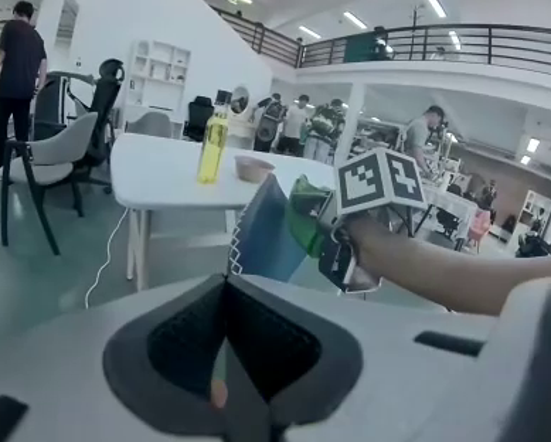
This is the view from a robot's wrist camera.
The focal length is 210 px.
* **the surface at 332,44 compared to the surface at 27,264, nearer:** The surface at 27,264
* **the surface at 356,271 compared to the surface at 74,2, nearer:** The surface at 356,271
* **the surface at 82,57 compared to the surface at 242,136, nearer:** The surface at 82,57
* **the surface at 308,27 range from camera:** 5.21 m
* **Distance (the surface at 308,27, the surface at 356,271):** 7.90 m
